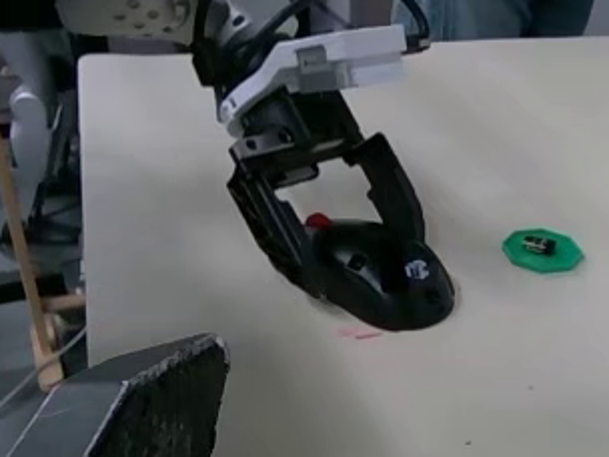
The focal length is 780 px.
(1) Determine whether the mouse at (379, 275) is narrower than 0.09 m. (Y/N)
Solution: Y
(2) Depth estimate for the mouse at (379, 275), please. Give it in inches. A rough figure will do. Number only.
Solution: 16
